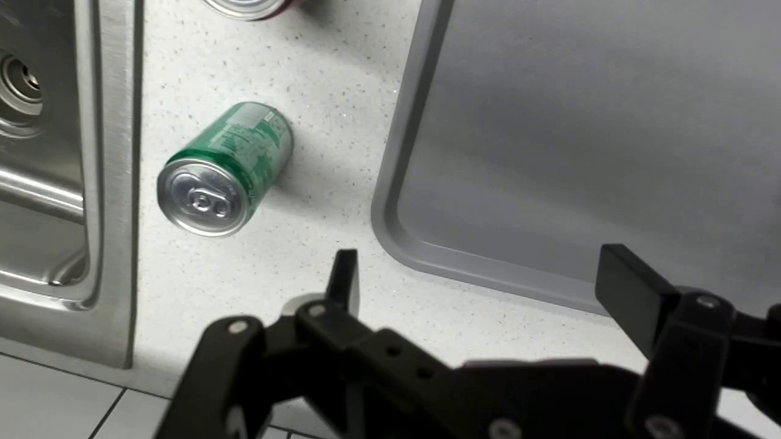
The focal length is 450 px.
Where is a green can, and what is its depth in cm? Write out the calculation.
Pixel: (218, 175)
Endpoints: (189, 142), (265, 193)
Size in the image = sqrt((265 - 189)^2 + (193 - 142)^2) = 92 px
Real size ≈ 5.2 cm
Depth = focal length * real size / size in the image = 450 * 5.2 / 92 = 25.4 cm
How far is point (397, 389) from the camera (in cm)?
8.1
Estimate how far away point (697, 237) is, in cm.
36.1
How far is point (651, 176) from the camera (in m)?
0.337
